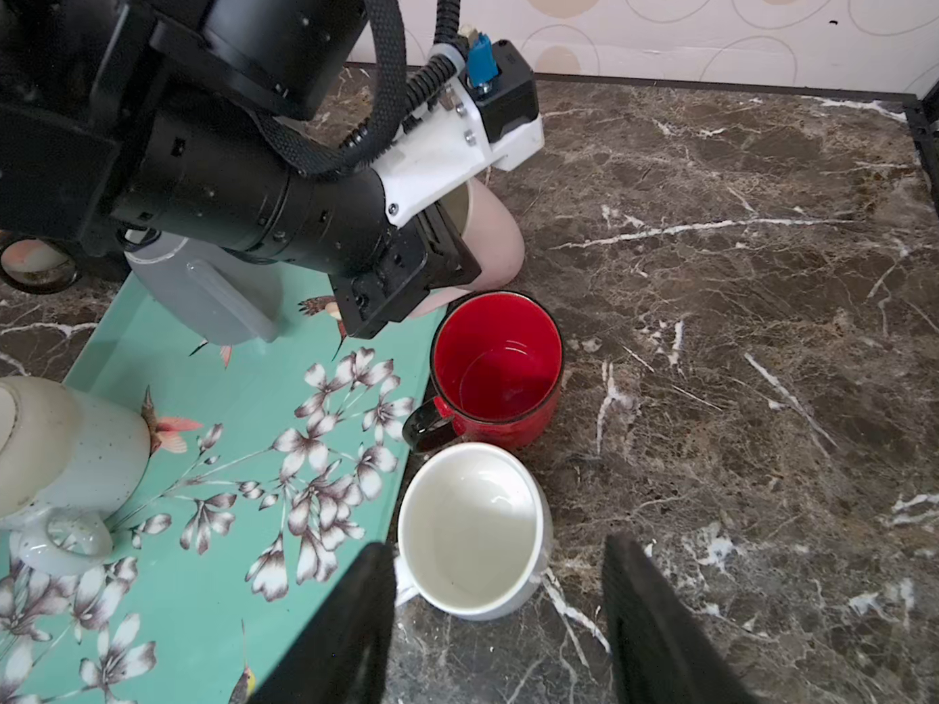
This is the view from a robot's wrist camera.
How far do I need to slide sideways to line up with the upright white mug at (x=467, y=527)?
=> 0.7 inches left
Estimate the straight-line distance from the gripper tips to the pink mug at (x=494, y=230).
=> 10.8 inches
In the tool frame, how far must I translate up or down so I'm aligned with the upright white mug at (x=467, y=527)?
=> 5.3 inches down
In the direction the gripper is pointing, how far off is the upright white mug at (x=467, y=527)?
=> 4.5 inches
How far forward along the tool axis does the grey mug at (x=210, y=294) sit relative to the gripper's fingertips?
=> 9.7 inches
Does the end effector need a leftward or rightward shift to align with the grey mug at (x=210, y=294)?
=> left
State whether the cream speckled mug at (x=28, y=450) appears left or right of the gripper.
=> left
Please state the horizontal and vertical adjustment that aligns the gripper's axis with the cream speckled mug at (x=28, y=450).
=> 11.5 inches left and 4.4 inches down
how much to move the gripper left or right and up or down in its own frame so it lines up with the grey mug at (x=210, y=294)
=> 8.7 inches left and 2.4 inches down
